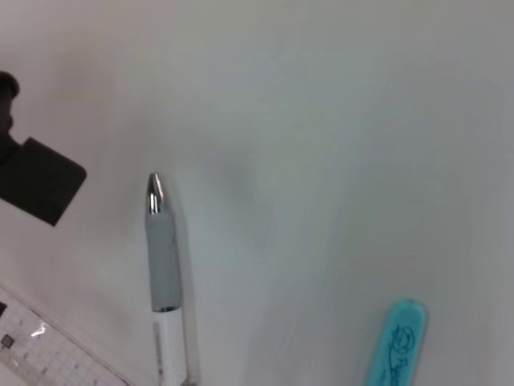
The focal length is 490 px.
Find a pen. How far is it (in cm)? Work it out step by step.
Position in the image: (159, 217)
Opposite edges: (150, 280), (180, 278)
Apparent size = √((180 − 150)² + (280 − 278)²) = 30 px
Physical size ≈ 1.2 cm
Depth = focal length × physical size ÷ apparent size = 490 × 1.2 ÷ 30 = 19.6 cm
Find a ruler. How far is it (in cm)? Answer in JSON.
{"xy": [42, 355], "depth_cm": 21.1}
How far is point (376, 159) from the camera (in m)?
0.199
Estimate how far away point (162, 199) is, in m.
0.200
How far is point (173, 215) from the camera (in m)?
0.205
